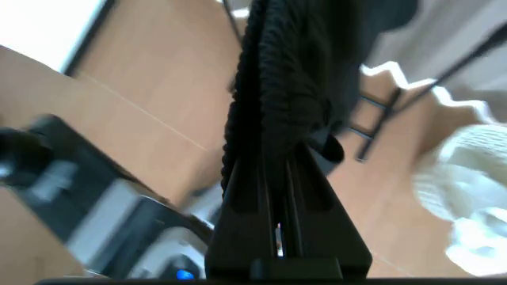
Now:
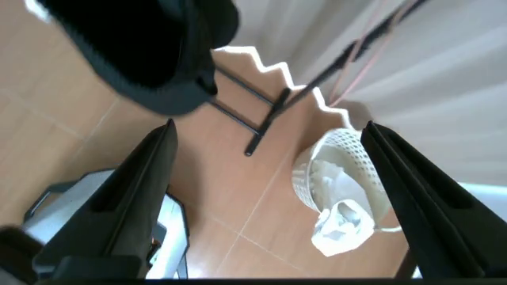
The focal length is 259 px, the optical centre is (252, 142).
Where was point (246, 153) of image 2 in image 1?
[357, 158]
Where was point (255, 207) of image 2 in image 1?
[371, 215]
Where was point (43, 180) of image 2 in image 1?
[184, 186]
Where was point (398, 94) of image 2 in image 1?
out of view
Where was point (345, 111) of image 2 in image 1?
[479, 102]
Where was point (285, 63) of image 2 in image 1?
[395, 62]
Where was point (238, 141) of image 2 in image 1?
[347, 147]
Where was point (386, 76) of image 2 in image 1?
out of view
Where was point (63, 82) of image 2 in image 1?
[194, 106]
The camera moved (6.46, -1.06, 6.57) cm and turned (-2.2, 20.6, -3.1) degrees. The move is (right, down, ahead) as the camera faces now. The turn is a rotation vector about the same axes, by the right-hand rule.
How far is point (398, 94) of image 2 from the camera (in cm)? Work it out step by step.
In image 1: out of view, so can't triangulate
Depth by eye: about 98.0 cm
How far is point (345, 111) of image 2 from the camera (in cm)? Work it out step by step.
In image 1: (479, 102)
Lens distortion: small
Without the rotation = (479, 102) rotated by (2.2, -20.6, 3.1) degrees = (352, 108)
Parallax in x = 352 - 345 = 7 px, too small to triangulate
Depth by eye: about 136.8 cm
